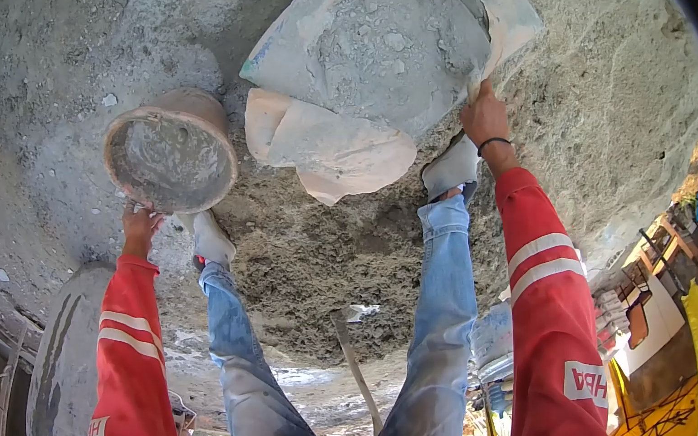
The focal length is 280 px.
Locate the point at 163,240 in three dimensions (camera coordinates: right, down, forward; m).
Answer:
(-0.642, 0.070, 0.813)

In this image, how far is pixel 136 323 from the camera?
0.258 metres

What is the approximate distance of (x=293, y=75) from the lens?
1.445 ft

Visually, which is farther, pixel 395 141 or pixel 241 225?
pixel 241 225

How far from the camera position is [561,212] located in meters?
0.935

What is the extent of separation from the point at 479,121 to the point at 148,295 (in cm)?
58.8

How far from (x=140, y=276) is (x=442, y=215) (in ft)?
1.915

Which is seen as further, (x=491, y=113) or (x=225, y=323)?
(x=225, y=323)

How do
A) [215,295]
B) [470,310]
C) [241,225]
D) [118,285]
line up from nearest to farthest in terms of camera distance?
[118,285] → [470,310] → [215,295] → [241,225]

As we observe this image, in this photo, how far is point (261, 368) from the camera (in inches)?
21.14

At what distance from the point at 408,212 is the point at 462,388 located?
1.540 ft

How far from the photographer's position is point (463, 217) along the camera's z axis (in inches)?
22.83

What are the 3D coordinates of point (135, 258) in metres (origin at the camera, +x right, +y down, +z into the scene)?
(-0.335, 0.058, 0.342)

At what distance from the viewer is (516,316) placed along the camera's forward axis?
25.5cm

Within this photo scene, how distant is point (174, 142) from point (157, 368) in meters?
0.449

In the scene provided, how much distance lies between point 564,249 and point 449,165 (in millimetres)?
407

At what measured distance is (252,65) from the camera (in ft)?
1.451

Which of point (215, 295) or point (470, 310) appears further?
point (215, 295)

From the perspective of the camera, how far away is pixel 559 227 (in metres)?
0.267

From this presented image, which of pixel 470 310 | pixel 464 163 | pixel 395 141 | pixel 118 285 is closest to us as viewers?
pixel 118 285

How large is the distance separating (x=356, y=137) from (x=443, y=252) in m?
0.285

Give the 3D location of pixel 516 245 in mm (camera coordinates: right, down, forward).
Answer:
(206, 29, 296)

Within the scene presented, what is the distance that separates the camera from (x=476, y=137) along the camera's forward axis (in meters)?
0.395
